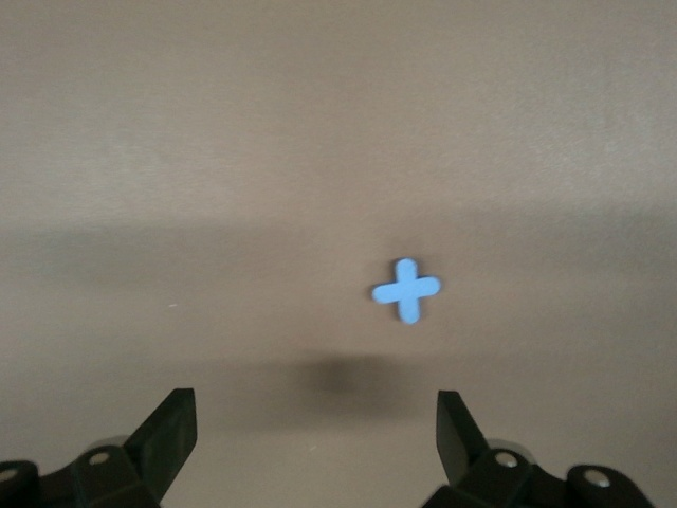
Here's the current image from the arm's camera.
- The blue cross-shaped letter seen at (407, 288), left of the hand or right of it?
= right
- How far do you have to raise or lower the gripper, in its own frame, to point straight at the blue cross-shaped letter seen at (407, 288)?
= 4.7 cm up.
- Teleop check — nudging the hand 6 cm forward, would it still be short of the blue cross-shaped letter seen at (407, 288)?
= Nope.
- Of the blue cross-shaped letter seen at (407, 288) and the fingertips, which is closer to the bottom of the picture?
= The fingertips.
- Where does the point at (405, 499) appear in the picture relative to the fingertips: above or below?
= Below.
